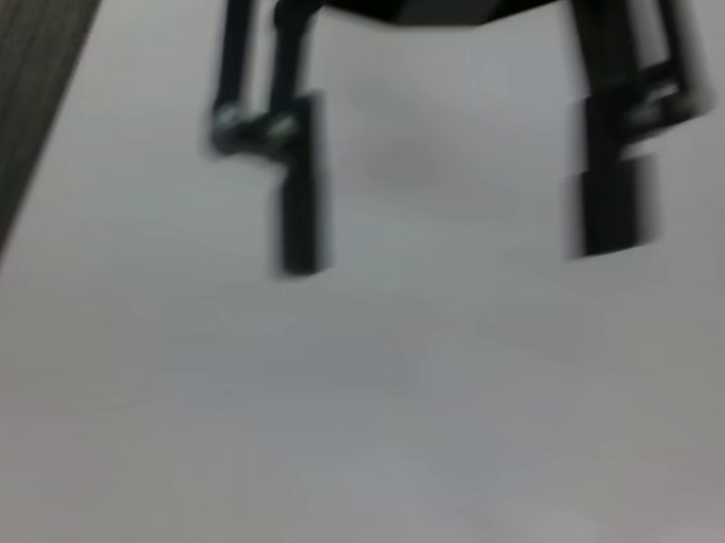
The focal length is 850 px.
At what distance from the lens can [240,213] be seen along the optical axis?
28.1 cm

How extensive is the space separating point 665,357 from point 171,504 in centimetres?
15.6

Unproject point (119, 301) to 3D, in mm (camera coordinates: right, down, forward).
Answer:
(-77, 9, 270)

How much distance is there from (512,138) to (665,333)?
8.2 centimetres

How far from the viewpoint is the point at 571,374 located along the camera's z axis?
0.872 ft

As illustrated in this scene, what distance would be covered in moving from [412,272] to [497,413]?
5.2 cm

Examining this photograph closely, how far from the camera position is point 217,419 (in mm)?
258

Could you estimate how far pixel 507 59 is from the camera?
305 mm

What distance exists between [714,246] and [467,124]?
0.091 m

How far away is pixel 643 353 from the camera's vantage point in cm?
26.9

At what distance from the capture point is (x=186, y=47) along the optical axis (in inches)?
11.93

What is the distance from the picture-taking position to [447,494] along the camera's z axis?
253mm

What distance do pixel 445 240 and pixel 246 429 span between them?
0.087m

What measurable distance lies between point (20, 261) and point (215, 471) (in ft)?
0.304

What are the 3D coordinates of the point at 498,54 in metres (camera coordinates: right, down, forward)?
(0.049, -0.078, 0.306)

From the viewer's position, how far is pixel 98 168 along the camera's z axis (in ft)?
0.937

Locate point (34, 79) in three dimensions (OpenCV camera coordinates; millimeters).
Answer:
(-435, -255, 1136)

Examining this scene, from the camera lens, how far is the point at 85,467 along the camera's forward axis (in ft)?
0.829
